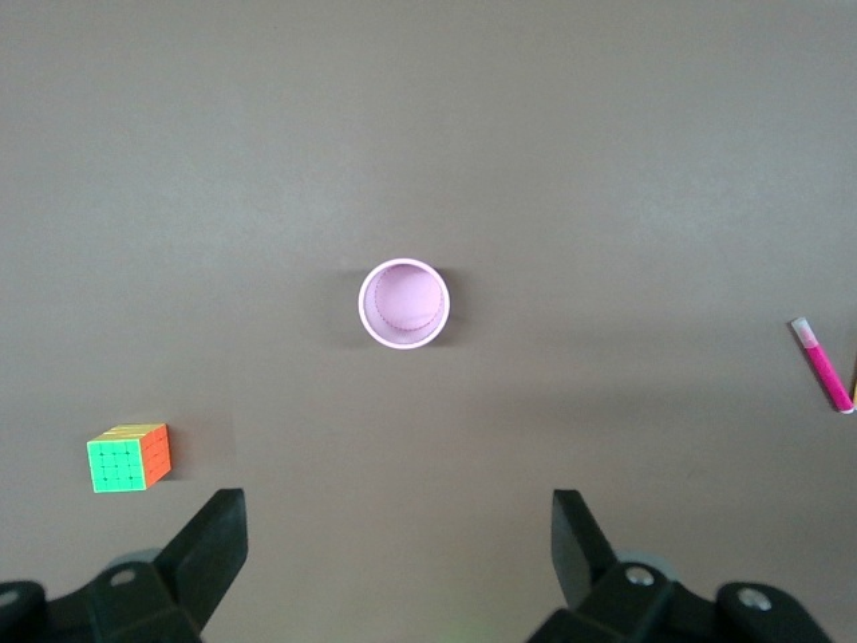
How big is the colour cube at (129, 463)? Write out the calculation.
Real span: about 8.0 cm
Endpoints: (125, 424), (132, 491)
Apparent span = sqrt((132 - 125)^2 + (491 - 424)^2) = 67 px
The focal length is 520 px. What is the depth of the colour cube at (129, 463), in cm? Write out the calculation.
Distance from the camera = focal length * real span / apparent span = 520 * 8.0 / 67 = 62.1 cm
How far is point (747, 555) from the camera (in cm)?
64.9
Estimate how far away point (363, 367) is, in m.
0.618
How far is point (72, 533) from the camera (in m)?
0.644
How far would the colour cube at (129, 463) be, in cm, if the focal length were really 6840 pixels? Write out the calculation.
Distance from the camera = focal length * real span / apparent span = 6840 * 8.0 / 67 = 816.7 cm
